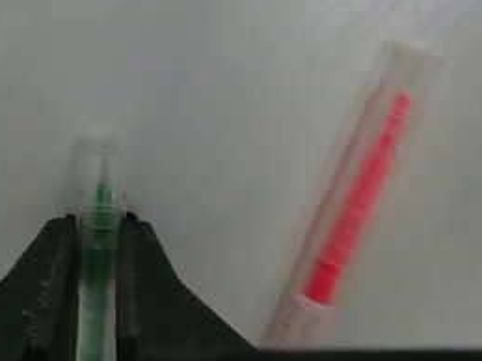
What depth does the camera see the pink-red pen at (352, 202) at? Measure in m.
0.15 m
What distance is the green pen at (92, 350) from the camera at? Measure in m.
0.16 m
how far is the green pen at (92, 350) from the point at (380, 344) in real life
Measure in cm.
6 cm
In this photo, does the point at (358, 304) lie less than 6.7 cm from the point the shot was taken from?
No
